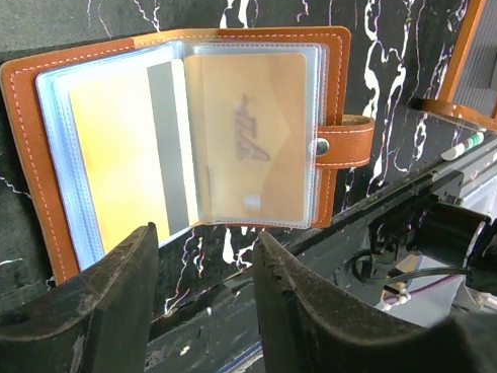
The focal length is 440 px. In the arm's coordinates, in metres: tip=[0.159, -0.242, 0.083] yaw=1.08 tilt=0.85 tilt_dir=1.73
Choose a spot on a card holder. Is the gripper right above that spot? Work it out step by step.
Card holder: at (173, 123)
Spot straight below the gripper: (111, 185)
Gap right in the picture ≈ 0.034 m
Gap up in the picture ≈ 0.021 m
Picture right, in the arm's axes = (cos(yaw), sin(yaw)) = (cos(1.08), sin(1.08)) = (0.471, 0.882)
Picture up, in the arm's axes = (-sin(yaw), cos(yaw)) = (-0.882, 0.471)
Move = gap right × picture right + gap up × picture up = 0.034 × (0.471, 0.882) + 0.021 × (-0.882, 0.471) = (-0.003, 0.040) m
Goal = tip + move = (0.159, -0.242) + (-0.003, 0.040) = (0.156, -0.202) m
Length of the move = √((-0.003)² + 0.040²) = 0.040 m
Lined up (within 0.02 m)? 0.040 ≥ 0.02, so no
